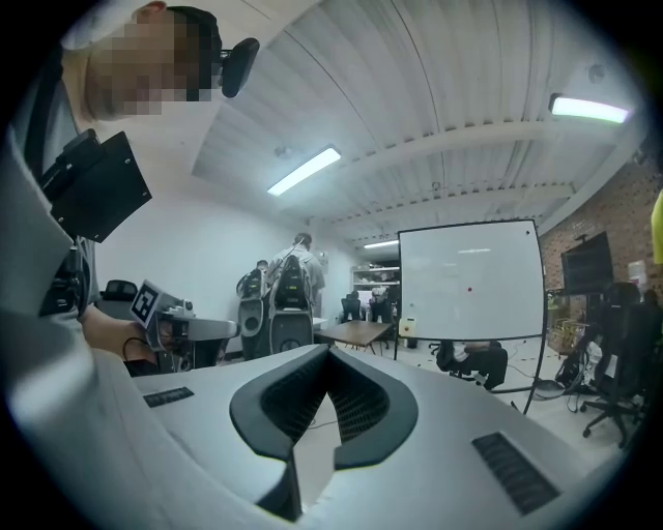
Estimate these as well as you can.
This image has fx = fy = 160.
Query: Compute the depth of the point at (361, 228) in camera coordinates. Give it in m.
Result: 4.89 metres.
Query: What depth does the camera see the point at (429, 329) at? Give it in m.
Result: 1.12 metres.
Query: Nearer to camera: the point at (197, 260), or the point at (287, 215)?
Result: The point at (197, 260).
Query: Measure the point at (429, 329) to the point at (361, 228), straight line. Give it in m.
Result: 4.10 metres.
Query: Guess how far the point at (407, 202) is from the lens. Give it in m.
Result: 3.24 metres.
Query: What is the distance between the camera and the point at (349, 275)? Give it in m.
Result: 5.58 metres.
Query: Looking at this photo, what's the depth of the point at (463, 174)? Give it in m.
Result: 2.04 metres.
